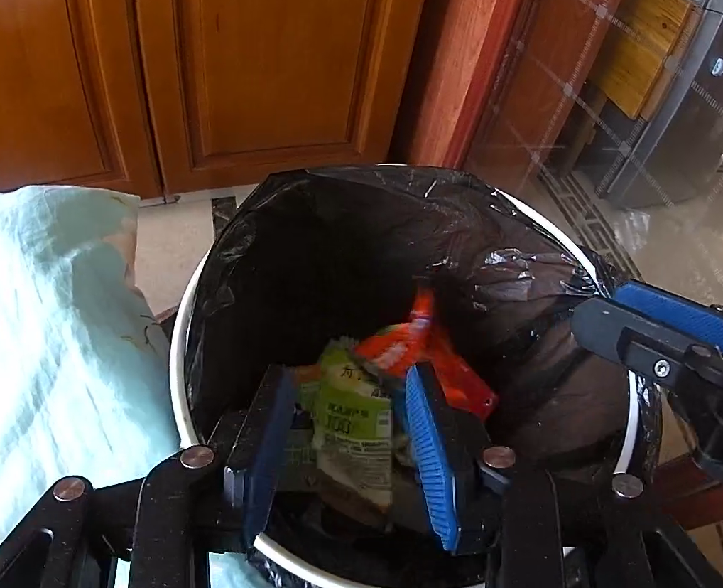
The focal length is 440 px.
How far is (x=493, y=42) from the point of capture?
52.7cm

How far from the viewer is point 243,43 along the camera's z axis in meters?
0.57

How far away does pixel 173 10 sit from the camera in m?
0.48

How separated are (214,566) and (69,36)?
66.7 centimetres

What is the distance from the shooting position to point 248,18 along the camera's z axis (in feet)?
1.76

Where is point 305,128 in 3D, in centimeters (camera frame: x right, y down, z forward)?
(-10.1, -30.0, 75.4)

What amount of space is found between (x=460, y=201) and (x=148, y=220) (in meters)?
0.76

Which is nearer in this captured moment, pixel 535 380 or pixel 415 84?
pixel 535 380

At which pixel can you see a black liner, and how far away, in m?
(296,253), 0.213 m

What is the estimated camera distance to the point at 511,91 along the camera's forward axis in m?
0.55

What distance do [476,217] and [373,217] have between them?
0.06m

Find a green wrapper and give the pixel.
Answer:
[353,424]

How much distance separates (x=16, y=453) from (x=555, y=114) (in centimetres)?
59.1

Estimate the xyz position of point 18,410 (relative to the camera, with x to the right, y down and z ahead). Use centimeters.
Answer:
(-15.0, 5.5, 14.6)

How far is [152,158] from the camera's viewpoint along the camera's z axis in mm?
689

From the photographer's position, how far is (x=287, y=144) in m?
0.77

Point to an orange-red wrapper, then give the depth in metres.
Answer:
(403, 345), 0.244 metres

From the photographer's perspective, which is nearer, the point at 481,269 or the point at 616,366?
the point at 616,366

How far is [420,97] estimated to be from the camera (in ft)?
2.62

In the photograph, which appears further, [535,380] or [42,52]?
[42,52]
